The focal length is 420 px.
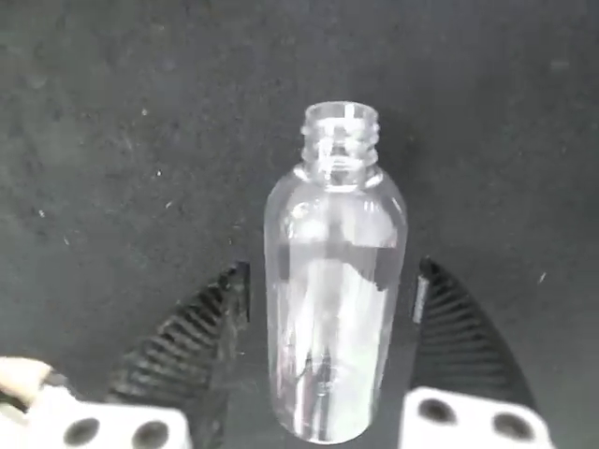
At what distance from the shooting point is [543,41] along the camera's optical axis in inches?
4.97

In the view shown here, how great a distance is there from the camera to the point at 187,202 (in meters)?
0.17

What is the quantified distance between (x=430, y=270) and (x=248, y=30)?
9.1cm

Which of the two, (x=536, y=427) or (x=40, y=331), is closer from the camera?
(x=536, y=427)

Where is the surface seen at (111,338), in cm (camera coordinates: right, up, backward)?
(-8.8, -5.7, -20.8)

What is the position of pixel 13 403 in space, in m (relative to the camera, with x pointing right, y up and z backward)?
(-0.138, -0.090, -0.211)

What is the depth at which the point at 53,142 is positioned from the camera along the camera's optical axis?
0.15 m

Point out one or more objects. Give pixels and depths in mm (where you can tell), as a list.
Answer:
- black tabletop [113, 112]: 149 mm
- clear uncapped bottle [336, 282]

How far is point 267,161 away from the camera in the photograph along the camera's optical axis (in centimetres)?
15.4

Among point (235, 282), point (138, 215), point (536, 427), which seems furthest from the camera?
point (138, 215)

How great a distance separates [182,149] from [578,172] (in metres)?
0.14

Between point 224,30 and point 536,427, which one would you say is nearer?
point 536,427

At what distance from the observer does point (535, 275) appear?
167 mm

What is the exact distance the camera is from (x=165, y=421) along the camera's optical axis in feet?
0.25

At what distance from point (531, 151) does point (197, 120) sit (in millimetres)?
114

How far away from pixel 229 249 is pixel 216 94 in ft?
0.21

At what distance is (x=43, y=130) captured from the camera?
6.00 inches

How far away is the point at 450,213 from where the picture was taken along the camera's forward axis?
0.516 ft
